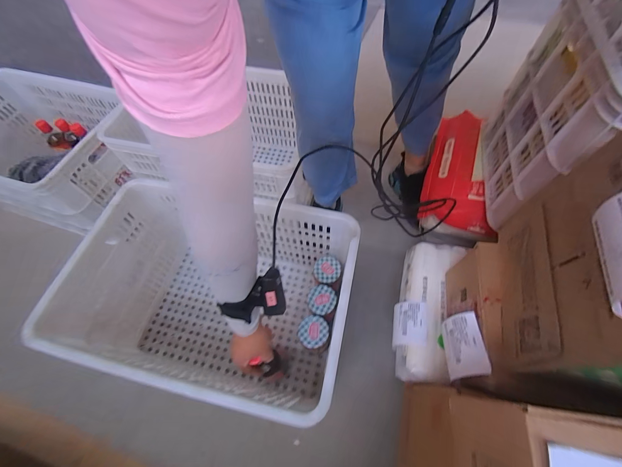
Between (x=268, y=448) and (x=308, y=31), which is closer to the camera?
(x=308, y=31)

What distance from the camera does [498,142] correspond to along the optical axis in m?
0.603

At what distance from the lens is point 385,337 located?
0.728 metres

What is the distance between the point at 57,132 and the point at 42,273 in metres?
0.686

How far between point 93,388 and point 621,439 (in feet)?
3.049

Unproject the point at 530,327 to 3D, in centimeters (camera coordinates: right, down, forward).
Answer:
(25.1, 10.7, 31.4)

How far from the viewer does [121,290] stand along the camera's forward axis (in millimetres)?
642

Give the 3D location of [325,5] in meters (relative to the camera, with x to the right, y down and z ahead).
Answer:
(0.019, -0.288, 0.348)

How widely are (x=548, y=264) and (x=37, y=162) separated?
1247 mm

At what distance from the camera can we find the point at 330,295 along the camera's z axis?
622mm

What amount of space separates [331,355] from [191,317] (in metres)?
0.497

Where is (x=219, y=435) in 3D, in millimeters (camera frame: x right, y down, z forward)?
(-212, 471, 641)

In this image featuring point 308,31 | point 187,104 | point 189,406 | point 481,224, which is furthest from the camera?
point 189,406

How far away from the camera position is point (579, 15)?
16.12 inches

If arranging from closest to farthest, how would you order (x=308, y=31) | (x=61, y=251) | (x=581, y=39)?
(x=308, y=31) → (x=581, y=39) → (x=61, y=251)

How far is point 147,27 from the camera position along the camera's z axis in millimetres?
148

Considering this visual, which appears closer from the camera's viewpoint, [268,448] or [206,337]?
[268,448]

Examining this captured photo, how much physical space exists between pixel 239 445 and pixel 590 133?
856 millimetres

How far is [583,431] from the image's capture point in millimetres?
193

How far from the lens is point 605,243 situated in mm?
214

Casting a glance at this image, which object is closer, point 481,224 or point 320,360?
point 481,224

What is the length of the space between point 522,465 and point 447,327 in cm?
22.0

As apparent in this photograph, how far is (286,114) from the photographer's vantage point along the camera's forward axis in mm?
494
